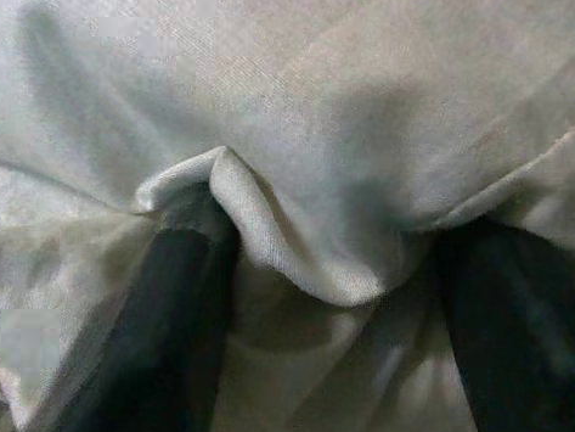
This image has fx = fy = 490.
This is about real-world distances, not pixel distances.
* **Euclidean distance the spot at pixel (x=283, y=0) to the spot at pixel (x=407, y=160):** 28 mm
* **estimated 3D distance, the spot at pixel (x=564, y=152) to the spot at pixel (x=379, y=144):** 25 mm
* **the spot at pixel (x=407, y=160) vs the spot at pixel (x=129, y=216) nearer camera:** The spot at pixel (x=407, y=160)
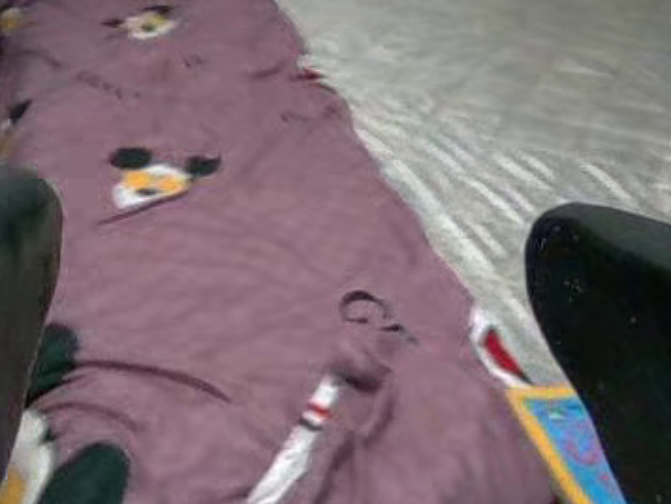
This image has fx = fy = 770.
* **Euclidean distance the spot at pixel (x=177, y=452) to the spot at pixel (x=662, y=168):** 705 mm
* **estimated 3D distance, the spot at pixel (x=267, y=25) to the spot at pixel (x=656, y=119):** 604 mm
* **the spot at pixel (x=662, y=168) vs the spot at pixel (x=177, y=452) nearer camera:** The spot at pixel (x=177, y=452)
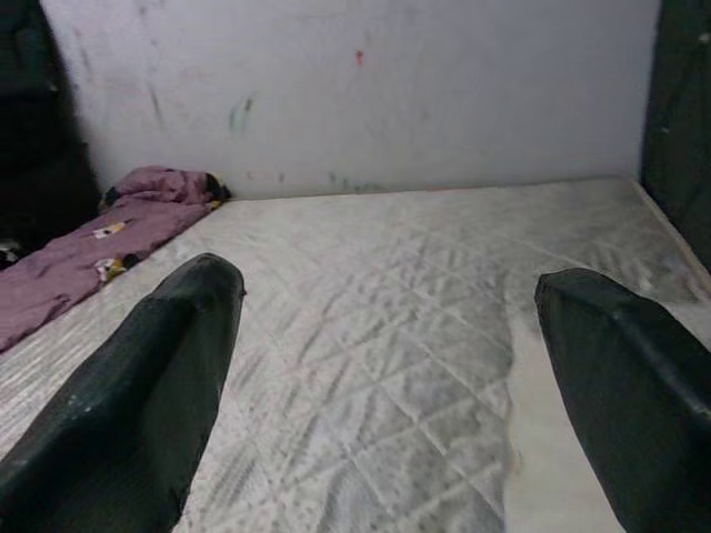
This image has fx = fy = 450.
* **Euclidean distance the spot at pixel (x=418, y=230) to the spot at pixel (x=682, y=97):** 582 mm
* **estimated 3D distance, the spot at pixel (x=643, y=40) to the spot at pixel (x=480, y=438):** 983 mm
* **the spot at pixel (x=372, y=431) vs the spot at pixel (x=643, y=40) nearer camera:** The spot at pixel (x=372, y=431)
